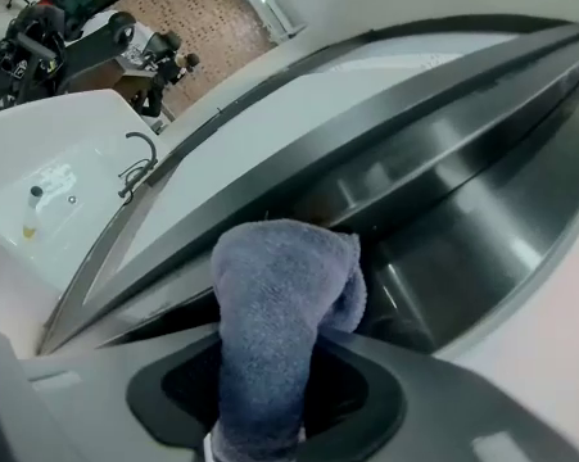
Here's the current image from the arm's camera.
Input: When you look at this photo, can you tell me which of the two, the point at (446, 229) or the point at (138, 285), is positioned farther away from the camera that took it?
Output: the point at (138, 285)
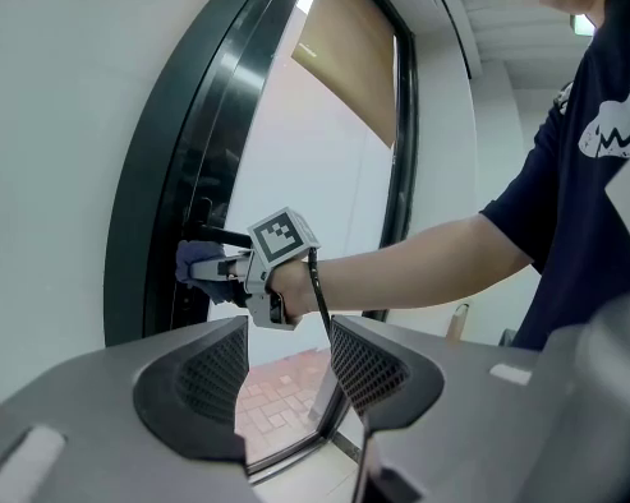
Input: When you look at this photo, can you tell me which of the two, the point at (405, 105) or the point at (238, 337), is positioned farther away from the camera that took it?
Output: the point at (405, 105)
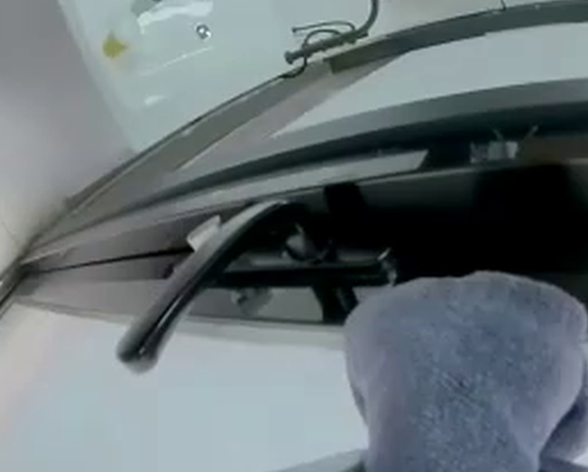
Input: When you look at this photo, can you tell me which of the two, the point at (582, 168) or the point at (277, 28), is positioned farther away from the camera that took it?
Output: the point at (277, 28)
